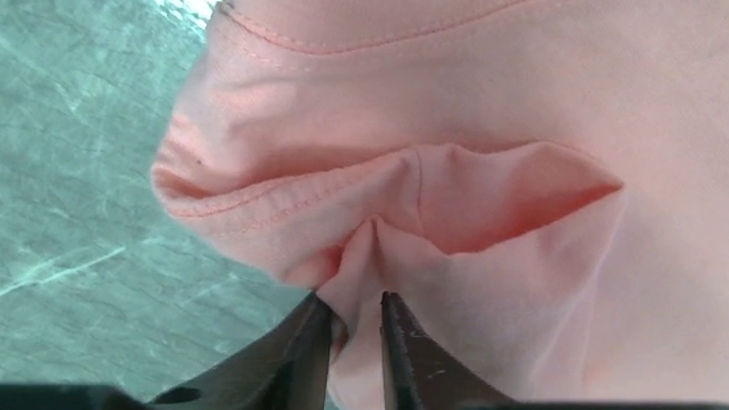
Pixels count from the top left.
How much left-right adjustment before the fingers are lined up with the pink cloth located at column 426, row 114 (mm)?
Right: 18 millimeters.
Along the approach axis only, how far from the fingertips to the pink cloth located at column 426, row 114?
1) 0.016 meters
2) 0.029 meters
2) 0.029 meters
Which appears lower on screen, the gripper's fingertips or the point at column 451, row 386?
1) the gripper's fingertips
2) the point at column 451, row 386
2) the point at column 451, row 386
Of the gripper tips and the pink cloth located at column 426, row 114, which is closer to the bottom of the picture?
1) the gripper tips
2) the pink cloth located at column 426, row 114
1) the gripper tips
